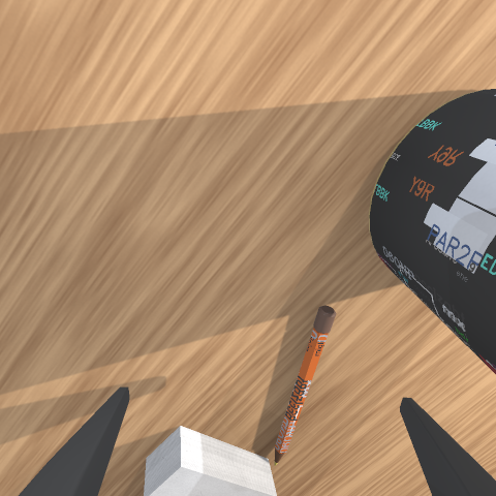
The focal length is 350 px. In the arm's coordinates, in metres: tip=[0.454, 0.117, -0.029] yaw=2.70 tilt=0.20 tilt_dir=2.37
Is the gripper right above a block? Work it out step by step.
Block: pixel (205, 468)
Going straight down, the gripper lands at: (249, 334)
Offset right in the picture ≈ -0.021 m
Offset up in the picture ≈ -0.061 m
Picture right, in the arm's axes = (cos(yaw), sin(yaw)) = (cos(2.70), sin(2.70)) = (-0.904, 0.427)
Picture up, in the arm's axes = (-sin(yaw), cos(yaw)) = (-0.427, -0.904)
Move = offset right × picture right + offset up × picture up = -0.021 × (-0.904, 0.427) + (-0.061) × (-0.427, -0.904) = (0.045, 0.046) m
New position = tip + move = (0.454, 0.117) + (0.045, 0.046) = (0.499, 0.163) m
Distance to move = √(0.045² + 0.046²) = 0.064 m
Lined up (within 0.02 m)? 0.064 ≥ 0.02, so no
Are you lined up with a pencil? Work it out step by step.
Pencil: pixel (304, 378)
Going straight down, the gripper lands at: (249, 334)
Offset right in the picture ≈ 0.025 m
Offset up in the picture ≈ -0.022 m
Picture right, in the arm's axes = (cos(yaw), sin(yaw)) = (cos(2.70), sin(2.70)) = (-0.904, 0.427)
Picture up, in the arm's axes = (-sin(yaw), cos(yaw)) = (-0.427, -0.904)
Move = offset right × picture right + offset up × picture up = 0.025 × (-0.904, 0.427) + (-0.022) × (-0.427, -0.904) = (-0.013, 0.031) m
New position = tip + move = (0.454, 0.117) + (-0.013, 0.031) = (0.441, 0.148) m
Distance to move = √((-0.013)² + 0.031²) = 0.034 m
Lined up (within 0.02 m)? 0.034 ≥ 0.02, so no
